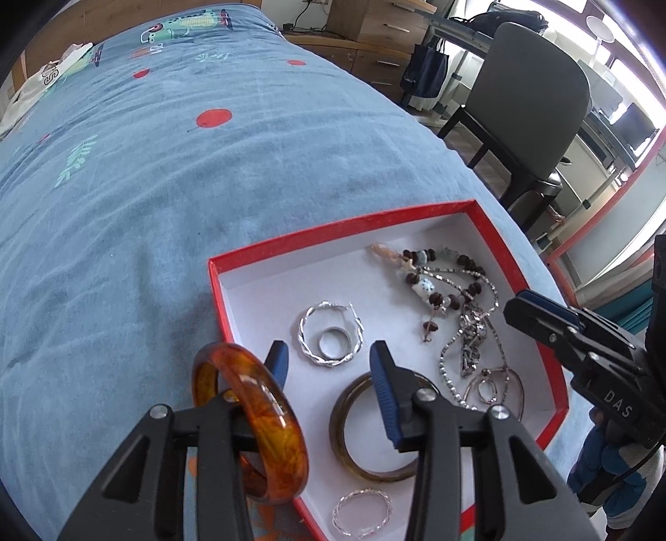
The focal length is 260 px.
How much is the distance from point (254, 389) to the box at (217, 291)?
2.4 inches

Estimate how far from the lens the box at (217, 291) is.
4.6 inches

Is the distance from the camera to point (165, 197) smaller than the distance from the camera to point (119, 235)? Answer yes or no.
no

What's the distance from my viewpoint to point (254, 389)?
2.8 inches

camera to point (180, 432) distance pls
2.4 inches

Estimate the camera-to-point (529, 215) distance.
36.5 inches

